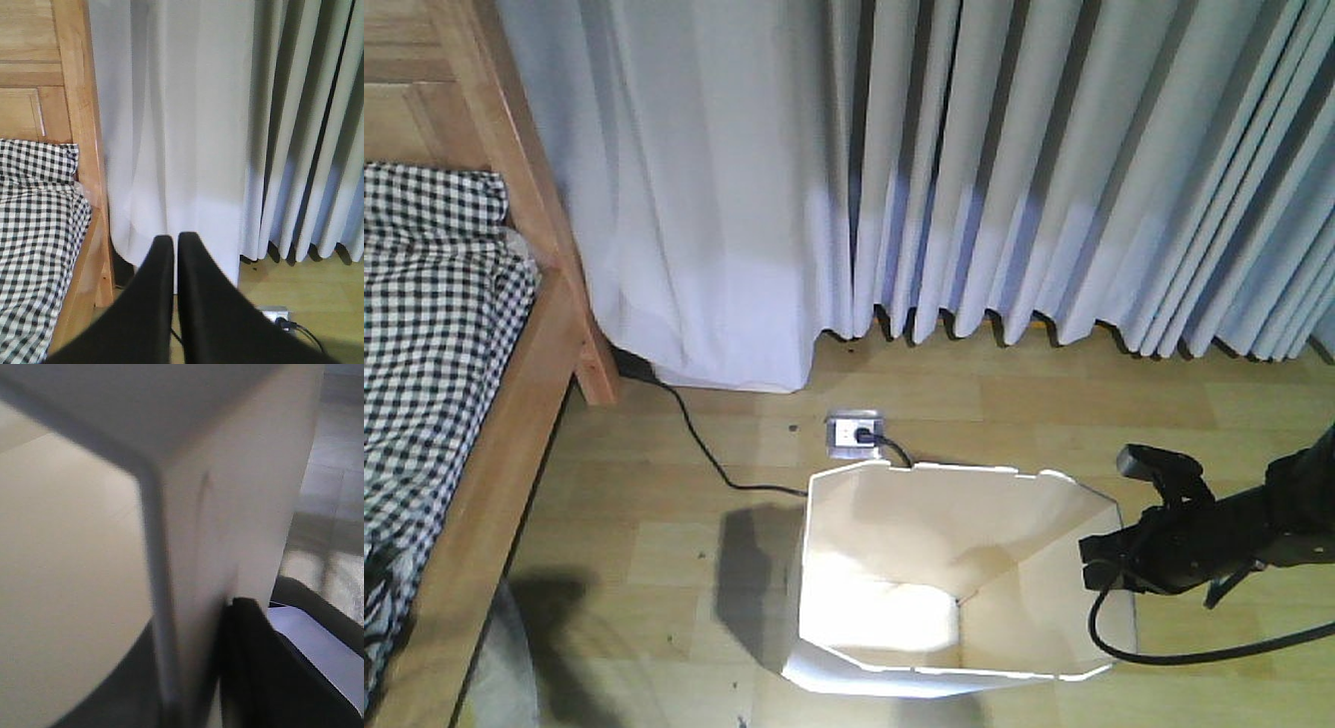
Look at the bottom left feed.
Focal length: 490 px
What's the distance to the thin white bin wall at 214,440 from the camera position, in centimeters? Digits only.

8.9

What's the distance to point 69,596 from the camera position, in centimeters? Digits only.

33.6

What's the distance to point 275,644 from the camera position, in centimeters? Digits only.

10.5

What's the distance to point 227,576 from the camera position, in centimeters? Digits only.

12.6

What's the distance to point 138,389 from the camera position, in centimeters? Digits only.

9.5

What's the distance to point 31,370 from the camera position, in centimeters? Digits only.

9.2

